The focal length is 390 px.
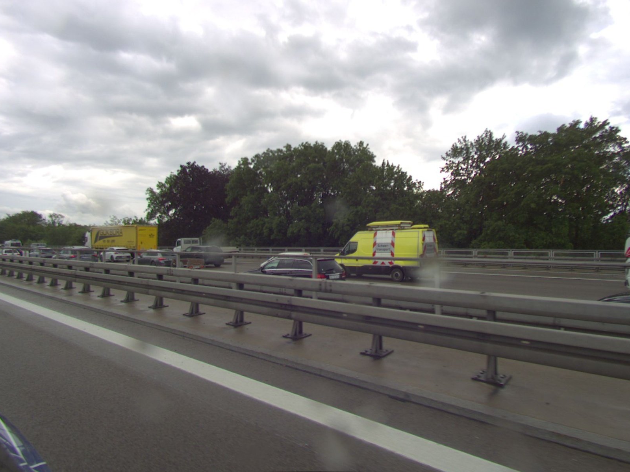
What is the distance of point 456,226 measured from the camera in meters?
41.7

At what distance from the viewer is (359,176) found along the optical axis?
146 feet

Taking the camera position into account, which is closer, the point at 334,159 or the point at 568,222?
the point at 568,222

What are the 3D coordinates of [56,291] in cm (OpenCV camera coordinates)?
(-724, 150, 1107)

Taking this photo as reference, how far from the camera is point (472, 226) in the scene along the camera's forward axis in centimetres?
4133

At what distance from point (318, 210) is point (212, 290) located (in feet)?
120

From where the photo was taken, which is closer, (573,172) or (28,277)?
(28,277)

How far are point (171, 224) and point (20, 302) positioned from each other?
63258 millimetres

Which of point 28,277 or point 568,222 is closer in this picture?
point 28,277

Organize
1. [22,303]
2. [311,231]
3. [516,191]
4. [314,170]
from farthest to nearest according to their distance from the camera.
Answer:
[314,170] → [311,231] → [516,191] → [22,303]

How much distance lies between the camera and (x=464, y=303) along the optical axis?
12.8 m

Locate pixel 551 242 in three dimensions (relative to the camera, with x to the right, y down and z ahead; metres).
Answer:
(21.77, 0.59, 35.94)

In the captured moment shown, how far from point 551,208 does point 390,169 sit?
16.5 m

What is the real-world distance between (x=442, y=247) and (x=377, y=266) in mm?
3337

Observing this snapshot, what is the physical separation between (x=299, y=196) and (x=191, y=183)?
23431mm

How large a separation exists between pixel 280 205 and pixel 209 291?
39.8m

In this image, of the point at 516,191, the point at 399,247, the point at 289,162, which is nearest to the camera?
the point at 399,247

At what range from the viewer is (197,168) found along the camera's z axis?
75.2m

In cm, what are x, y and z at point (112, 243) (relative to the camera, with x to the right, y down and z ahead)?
(-2593, 91, 5044)

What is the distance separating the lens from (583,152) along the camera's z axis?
35833mm

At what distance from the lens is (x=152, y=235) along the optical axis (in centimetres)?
4728

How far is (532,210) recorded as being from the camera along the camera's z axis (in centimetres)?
3648

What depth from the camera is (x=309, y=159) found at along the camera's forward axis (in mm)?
54862
